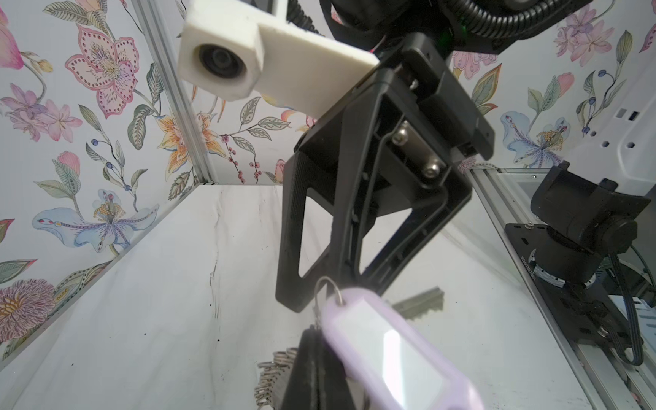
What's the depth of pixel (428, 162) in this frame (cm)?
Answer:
Somewhere near 11.1 cm.
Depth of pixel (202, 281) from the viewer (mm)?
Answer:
Maybe 431 mm.
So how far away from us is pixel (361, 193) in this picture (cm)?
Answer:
Somewhere near 9.8 cm.
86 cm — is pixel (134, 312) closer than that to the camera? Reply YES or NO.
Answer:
YES
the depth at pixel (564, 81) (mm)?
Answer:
About 526 mm from the camera.
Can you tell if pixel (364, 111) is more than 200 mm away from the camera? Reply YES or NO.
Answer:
NO
